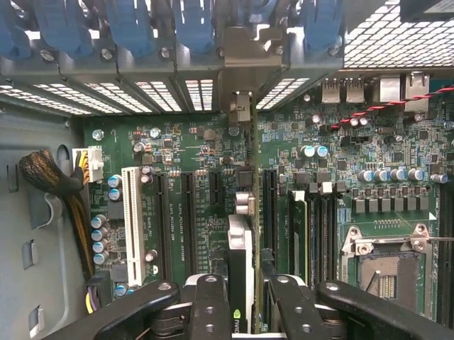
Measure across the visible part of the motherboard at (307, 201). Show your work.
Real span ≈ 27.5 cm
Opposite edges: (89, 193), (439, 206)
Apparent span = √((439 − 89)² + (206 − 193)²) = 350 px
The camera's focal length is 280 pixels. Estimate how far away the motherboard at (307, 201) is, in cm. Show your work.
Distance from the camera = focal length × real span ÷ apparent span = 280 × 27.5 ÷ 350 = 22.0 cm
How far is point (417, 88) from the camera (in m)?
0.19
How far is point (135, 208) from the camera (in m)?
0.20
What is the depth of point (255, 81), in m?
0.12
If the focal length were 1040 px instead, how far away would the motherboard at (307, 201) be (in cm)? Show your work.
Distance from the camera = focal length × real span ÷ apparent span = 1040 × 27.5 ÷ 350 = 81.7 cm
